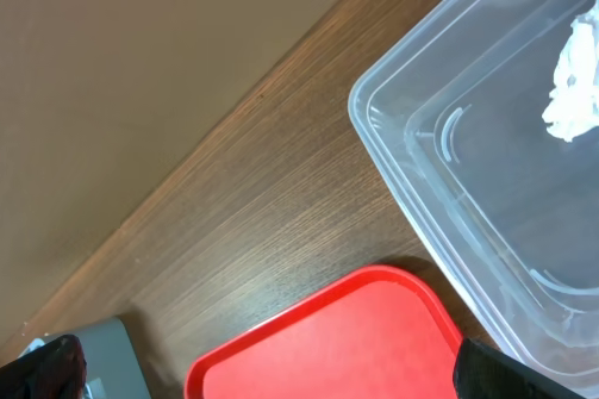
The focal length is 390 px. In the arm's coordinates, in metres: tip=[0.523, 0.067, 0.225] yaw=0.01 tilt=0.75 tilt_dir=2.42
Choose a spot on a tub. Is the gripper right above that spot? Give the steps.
Tub: pixel (451, 179)
Where the gripper would land: (448, 274)
Error right in the image ≈ 0.004 m
Error up in the image ≈ 0.069 m
Image right, in the arm's axes = (cos(yaw), sin(yaw)) = (cos(0.01), sin(0.01)) = (1.000, 0.010)
Image up, in the arm's axes = (-sin(yaw), cos(yaw)) = (-0.010, 1.000)
Move = error right × image right + error up × image up = 0.004 × (1.000, 0.010) + 0.069 × (-0.010, 1.000) = (0.003, 0.069) m
New position = tip + move = (0.523, 0.067) + (0.003, 0.069) = (0.526, 0.136) m
Distance to move = √(0.003² + 0.069²) = 0.069 m
Lined up (within 0.02 m)? 0.069 ≥ 0.02, so no
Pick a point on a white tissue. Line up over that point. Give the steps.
White tissue: pixel (588, 66)
Where the gripper would land: (448, 274)
Error right in the image ≈ 0.080 m
Error up in the image ≈ 0.123 m
Image right, in the arm's axes = (cos(yaw), sin(yaw)) = (cos(0.01), sin(0.01)) = (1.000, 0.010)
Image up, in the arm's axes = (-sin(yaw), cos(yaw)) = (-0.010, 1.000)
Move = error right × image right + error up × image up = 0.080 × (1.000, 0.010) + 0.123 × (-0.010, 1.000) = (0.079, 0.124) m
New position = tip + move = (0.523, 0.067) + (0.079, 0.124) = (0.602, 0.191) m
Distance to move = √(0.079² + 0.124²) = 0.147 m
Lined up already (within 0.02 m)? 0.147 ≥ 0.02, so no
